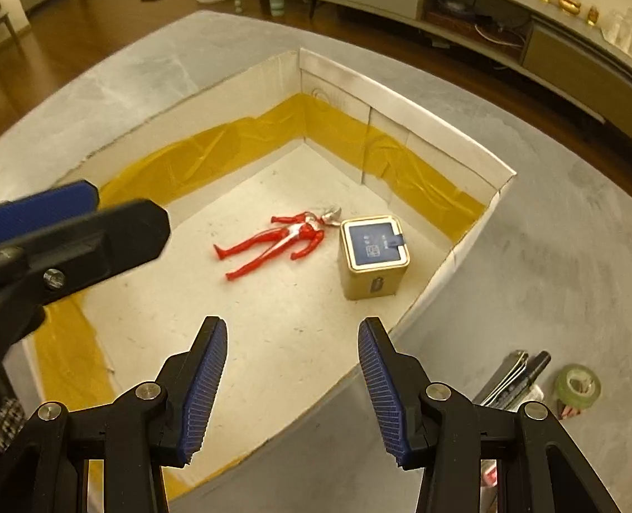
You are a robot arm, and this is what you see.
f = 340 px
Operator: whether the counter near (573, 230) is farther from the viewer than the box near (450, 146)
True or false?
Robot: True.
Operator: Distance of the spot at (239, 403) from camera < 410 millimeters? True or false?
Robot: True.
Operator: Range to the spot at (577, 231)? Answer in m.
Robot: 0.331 meters.
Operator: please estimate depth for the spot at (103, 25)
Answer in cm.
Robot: 184.4 centimeters.
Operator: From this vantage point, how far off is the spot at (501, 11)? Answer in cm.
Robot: 112.0 centimeters.
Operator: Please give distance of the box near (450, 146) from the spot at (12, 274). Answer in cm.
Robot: 25.8 centimeters.
